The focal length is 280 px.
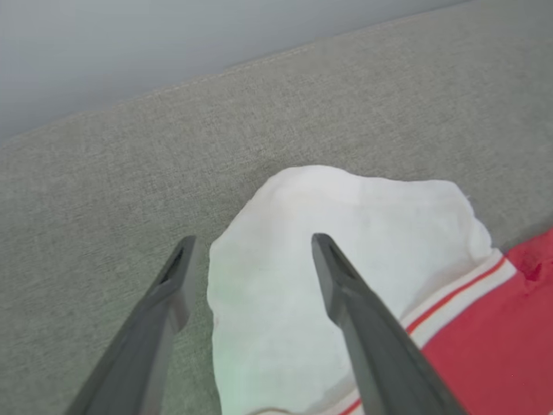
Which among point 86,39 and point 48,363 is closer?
point 48,363

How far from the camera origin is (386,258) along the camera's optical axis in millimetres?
186

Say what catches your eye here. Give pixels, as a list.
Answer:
- white sleeve (381, 213)

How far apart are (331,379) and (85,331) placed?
5.76 inches

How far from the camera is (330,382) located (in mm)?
163

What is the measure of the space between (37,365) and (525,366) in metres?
0.297

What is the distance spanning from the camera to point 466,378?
0.174 metres

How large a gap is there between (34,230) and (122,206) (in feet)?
0.186

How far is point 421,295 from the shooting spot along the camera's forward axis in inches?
7.26

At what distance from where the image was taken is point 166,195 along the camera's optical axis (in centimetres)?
18.1

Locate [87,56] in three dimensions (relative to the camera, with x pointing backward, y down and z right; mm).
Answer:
(-249, -143, -179)

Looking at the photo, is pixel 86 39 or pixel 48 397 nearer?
pixel 48 397

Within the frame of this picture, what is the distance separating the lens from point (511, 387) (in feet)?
0.576

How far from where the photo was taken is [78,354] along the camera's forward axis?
16.4cm

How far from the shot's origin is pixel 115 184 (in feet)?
0.595

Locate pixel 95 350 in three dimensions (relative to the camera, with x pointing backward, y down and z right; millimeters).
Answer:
(-167, 87, -110)

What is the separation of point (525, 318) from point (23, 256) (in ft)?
1.036

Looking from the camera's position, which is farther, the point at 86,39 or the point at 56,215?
the point at 86,39
